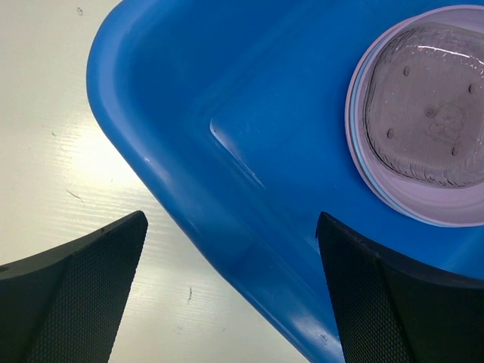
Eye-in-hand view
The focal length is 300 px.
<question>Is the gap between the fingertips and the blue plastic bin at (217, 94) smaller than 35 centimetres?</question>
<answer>Yes</answer>
